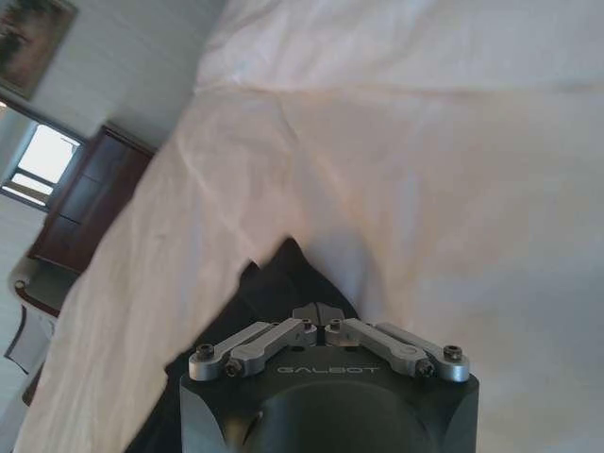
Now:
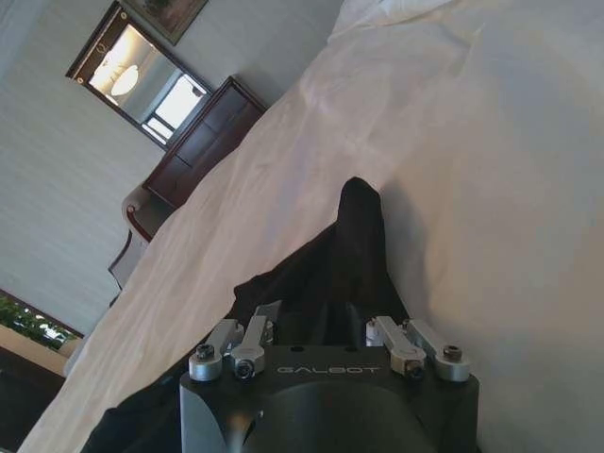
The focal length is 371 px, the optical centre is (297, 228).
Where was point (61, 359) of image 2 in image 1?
out of view
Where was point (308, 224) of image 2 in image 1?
[211, 298]
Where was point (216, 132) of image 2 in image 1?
[100, 182]
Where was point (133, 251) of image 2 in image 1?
[32, 328]
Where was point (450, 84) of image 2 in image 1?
[284, 191]
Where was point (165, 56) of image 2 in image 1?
[19, 112]
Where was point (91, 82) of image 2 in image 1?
out of view
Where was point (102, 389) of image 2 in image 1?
out of view
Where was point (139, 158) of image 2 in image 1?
[12, 225]
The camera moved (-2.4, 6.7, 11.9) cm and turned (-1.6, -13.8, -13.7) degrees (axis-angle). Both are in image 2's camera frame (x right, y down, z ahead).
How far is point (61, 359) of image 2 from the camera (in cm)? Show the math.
In image 1: out of view, so can't triangulate
Estimated depth ≈ 448.0 cm
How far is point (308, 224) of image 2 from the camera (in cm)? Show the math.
In image 1: (211, 298)
Lens distortion: small
Without the rotation = (211, 298) rotated by (1.6, 13.8, 13.7) degrees = (289, 274)
Parallax in y = 274 - 224 = 50 px
Pixels from centre = 274 - 228 = 46 px
Depth = (focal length × move down - pixels from centre × move ahead) / parallax = (371 × 6.7 - 46 × 11.9) / 50 = (2485.7 - 547.4) / 50 = 1938.3 / 50 = 38.8 cm
